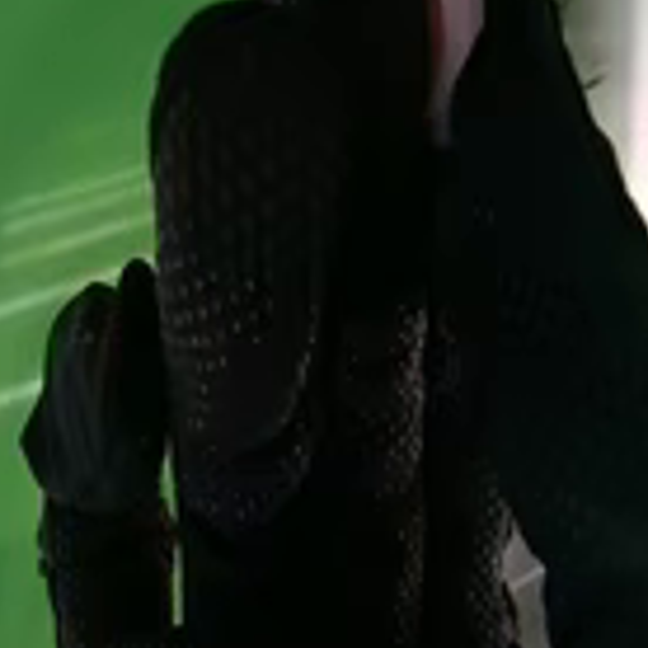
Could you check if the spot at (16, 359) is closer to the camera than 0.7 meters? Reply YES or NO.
NO
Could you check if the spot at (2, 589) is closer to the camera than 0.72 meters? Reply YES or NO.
NO
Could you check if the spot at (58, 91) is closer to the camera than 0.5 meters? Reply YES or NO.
NO
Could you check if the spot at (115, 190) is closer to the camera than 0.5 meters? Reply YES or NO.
NO
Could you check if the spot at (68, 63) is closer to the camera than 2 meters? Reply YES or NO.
YES
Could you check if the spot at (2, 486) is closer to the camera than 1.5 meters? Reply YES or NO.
YES
